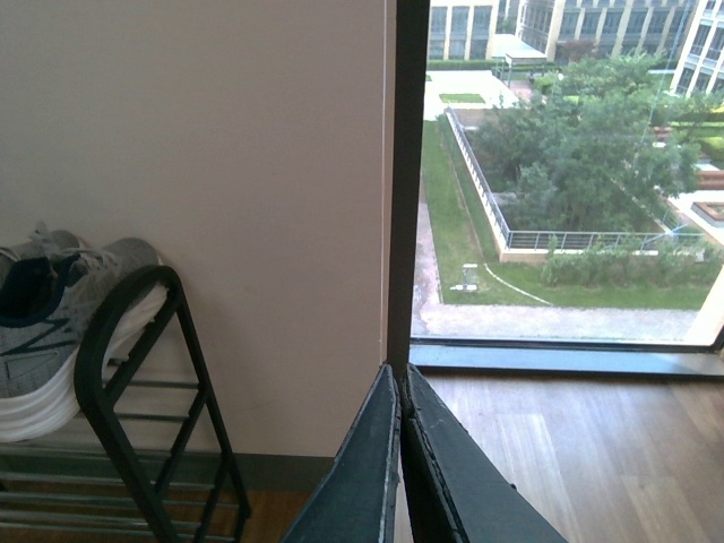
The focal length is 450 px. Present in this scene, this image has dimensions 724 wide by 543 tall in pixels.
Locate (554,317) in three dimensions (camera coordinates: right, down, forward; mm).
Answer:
(499, 105, 1163)

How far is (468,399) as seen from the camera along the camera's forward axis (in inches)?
43.76

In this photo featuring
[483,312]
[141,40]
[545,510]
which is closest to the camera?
[141,40]

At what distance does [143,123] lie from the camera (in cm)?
48.6

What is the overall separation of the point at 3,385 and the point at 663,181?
1108 mm

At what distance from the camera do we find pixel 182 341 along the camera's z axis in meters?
0.618

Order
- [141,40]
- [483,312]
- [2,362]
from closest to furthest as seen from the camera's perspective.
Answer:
1. [2,362]
2. [141,40]
3. [483,312]

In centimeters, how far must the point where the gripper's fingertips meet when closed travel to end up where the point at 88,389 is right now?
38.8

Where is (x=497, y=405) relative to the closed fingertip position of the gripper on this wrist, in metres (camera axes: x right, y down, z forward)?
(0.322, 0.292, 0.998)

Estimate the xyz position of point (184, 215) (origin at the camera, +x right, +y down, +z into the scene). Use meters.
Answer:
(-0.215, -0.075, 0.546)

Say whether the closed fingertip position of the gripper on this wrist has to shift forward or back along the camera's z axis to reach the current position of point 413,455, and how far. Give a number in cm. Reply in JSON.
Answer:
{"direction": "back", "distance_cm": 2.0}

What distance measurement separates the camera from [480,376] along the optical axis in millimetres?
1179

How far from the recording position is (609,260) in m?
1.054

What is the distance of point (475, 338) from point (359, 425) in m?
1.189

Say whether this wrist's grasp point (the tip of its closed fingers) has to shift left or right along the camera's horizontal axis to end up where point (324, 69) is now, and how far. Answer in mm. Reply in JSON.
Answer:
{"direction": "left", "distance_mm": 46}

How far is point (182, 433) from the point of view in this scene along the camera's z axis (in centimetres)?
57.9

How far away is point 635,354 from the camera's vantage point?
3.957 feet

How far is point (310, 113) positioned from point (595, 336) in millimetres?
1038

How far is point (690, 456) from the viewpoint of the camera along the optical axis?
96.9cm

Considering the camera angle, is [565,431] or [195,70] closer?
[195,70]

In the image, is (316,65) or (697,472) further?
(697,472)

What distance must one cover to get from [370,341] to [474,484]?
1.939 ft

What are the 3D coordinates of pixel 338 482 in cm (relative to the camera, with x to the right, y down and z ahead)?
(-0.3, 3.0, 6.5)

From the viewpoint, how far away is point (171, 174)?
51.8 centimetres

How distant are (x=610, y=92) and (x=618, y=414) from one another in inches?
28.85

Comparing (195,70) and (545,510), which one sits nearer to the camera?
(195,70)

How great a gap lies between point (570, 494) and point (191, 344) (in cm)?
79.0
